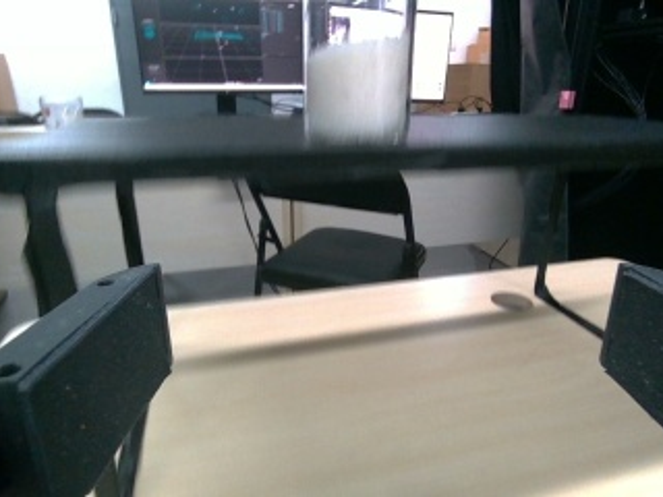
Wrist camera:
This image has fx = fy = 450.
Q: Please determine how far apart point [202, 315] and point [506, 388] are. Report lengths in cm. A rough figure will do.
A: approx. 33 centimetres
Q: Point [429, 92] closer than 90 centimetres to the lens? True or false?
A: false
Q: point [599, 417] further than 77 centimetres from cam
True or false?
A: false
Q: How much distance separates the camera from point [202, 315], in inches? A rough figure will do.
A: approx. 21 inches
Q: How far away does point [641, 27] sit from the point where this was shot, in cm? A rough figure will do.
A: approx. 121 centimetres
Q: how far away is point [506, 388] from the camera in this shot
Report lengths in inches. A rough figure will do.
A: approx. 16 inches
